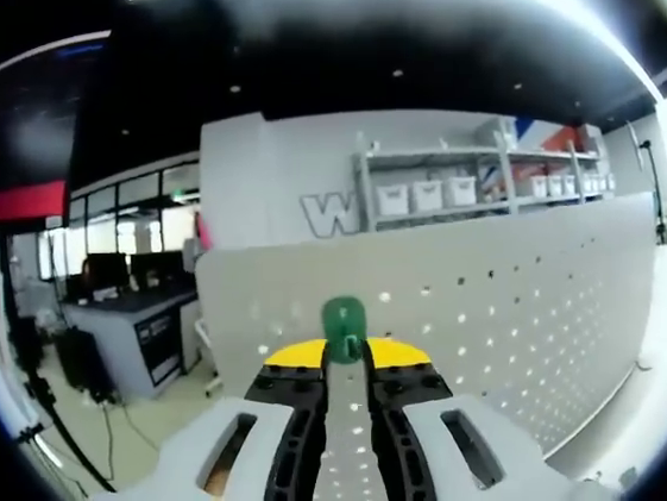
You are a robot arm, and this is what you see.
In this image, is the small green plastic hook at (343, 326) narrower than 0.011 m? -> no
